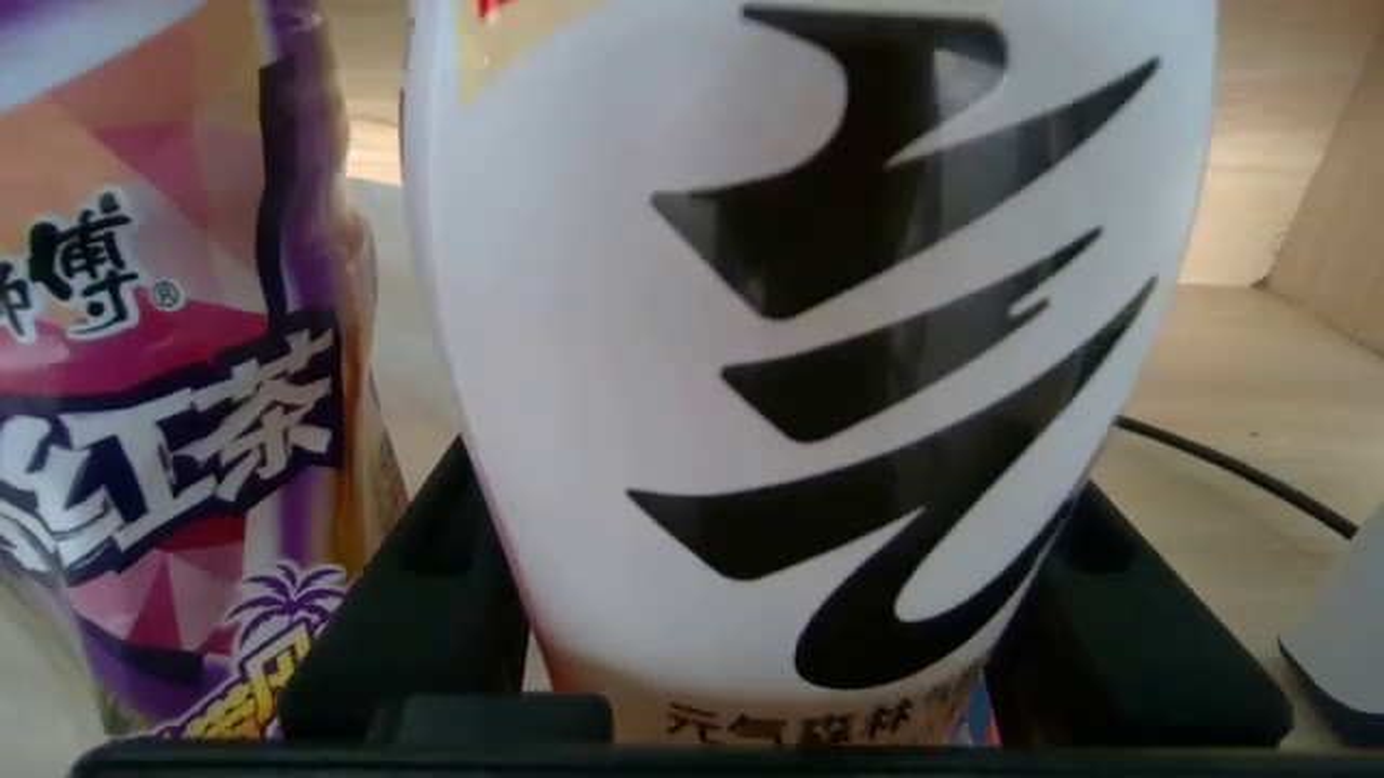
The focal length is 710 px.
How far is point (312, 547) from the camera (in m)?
0.097
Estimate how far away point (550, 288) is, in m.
0.055
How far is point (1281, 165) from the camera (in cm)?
38.2
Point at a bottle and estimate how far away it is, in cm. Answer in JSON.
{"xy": [801, 217], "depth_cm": 4.9}
